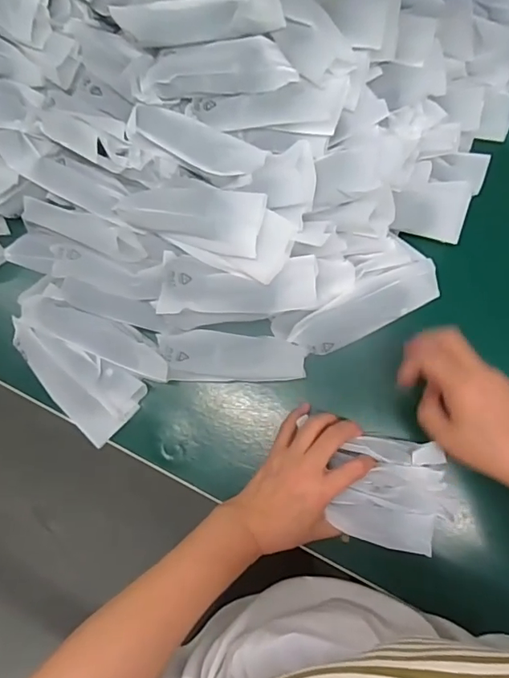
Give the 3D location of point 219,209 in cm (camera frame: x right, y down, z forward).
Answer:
(-3.1, -11.3, 44.8)

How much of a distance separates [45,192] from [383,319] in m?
0.383

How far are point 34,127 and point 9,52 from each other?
7.4 cm

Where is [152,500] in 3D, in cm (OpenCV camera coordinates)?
(-42.5, 67.7, 207.1)

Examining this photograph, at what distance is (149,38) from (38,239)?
9.04 inches

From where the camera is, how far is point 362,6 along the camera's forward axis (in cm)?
43.9

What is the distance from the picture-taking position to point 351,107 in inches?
17.89

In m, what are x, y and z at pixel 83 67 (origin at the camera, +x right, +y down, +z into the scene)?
(-0.176, -0.278, 0.536)

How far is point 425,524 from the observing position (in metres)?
0.448

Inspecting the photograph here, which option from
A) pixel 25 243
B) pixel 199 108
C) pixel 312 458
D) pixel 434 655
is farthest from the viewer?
pixel 25 243

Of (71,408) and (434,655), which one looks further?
(71,408)

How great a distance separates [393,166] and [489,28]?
175 millimetres

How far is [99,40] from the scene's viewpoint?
529 millimetres

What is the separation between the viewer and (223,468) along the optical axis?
0.512 meters

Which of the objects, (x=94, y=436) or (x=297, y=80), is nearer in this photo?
(x=297, y=80)

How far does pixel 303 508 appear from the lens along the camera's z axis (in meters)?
0.431

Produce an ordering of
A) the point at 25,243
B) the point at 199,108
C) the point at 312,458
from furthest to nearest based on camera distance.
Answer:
the point at 25,243 → the point at 199,108 → the point at 312,458

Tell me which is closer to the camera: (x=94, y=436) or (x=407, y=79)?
(x=407, y=79)

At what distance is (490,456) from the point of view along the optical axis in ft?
1.259

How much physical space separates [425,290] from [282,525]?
10.46 inches

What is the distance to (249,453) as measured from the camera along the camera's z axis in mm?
513

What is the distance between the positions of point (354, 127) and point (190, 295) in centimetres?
21.8

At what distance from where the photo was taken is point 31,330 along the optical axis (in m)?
0.518
